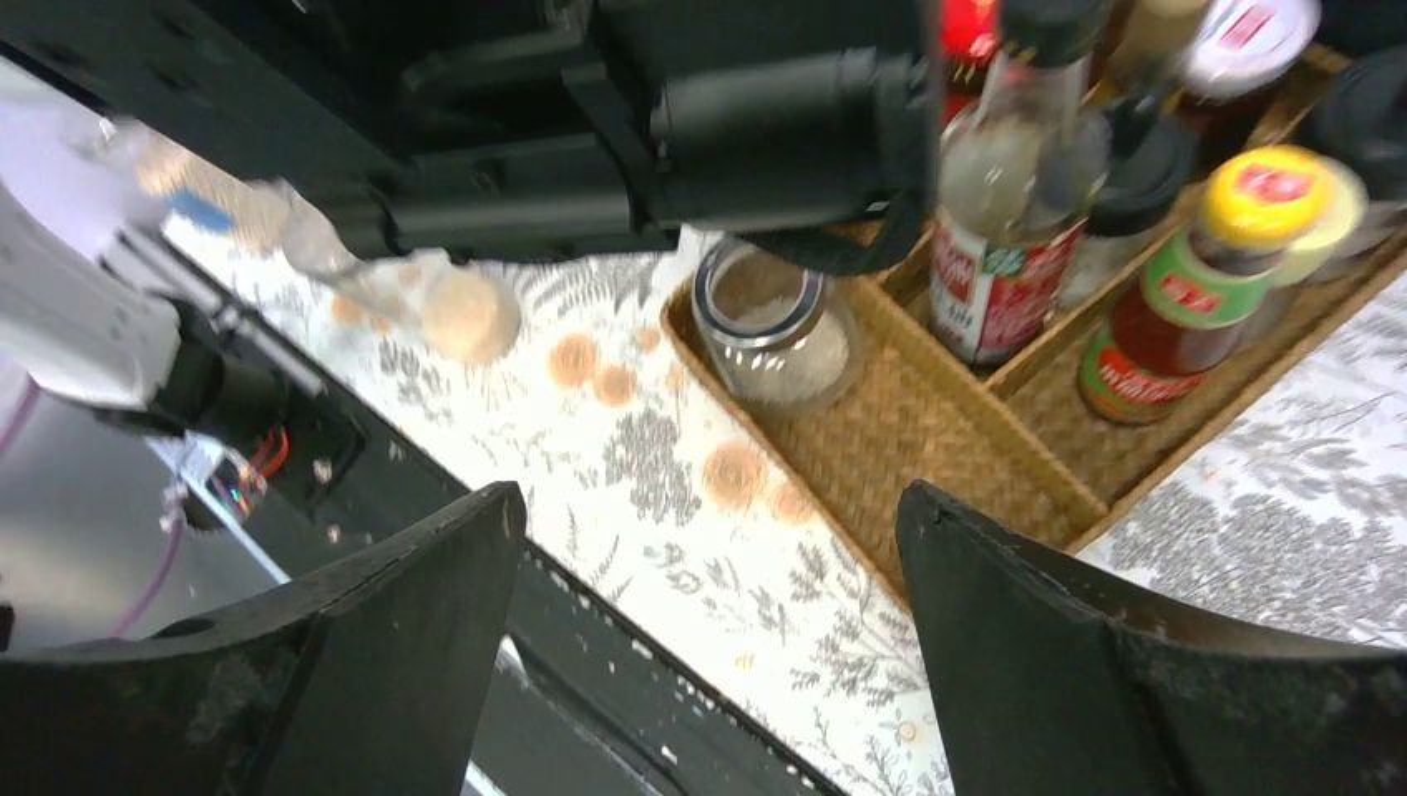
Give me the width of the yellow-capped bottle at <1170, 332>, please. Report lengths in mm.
42 mm.
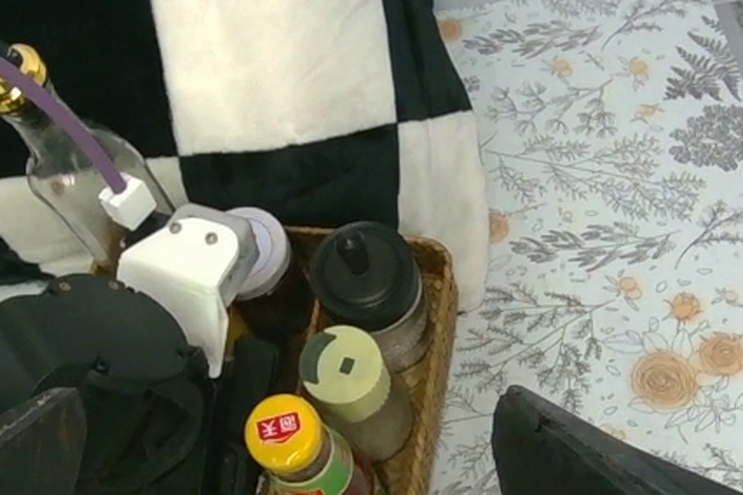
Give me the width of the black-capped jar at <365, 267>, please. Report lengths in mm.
58 mm.
